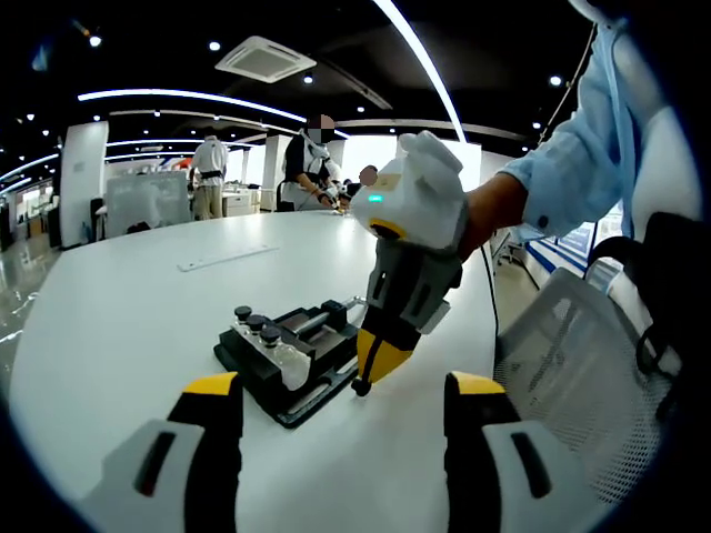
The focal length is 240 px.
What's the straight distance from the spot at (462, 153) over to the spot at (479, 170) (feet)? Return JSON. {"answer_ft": 1.7}
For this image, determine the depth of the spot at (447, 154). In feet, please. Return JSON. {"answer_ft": 0.4}
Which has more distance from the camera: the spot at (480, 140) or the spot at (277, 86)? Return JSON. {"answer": "spot at (480, 140)"}
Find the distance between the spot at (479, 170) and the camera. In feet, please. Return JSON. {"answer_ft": 13.8}
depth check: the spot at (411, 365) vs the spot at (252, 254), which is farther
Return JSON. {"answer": "spot at (252, 254)"}
